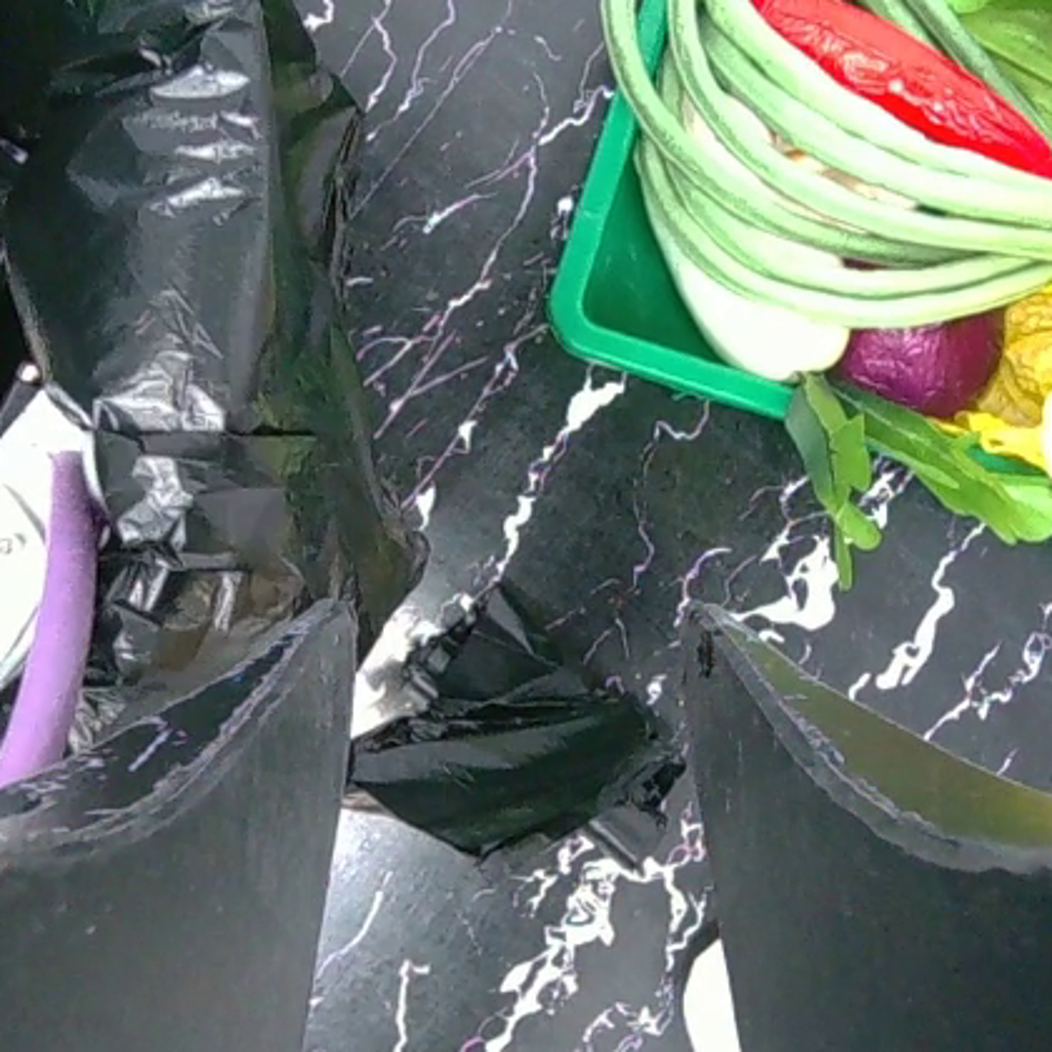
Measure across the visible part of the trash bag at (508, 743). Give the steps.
Physical size ≈ 12.6 cm
Opposite edges: (405, 674), (655, 841)
Size in pixels = √((655 - 405)² + (841 - 674)²) = 301 px
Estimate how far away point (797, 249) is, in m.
0.349
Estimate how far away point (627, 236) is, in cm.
40.8
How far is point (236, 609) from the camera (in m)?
0.159
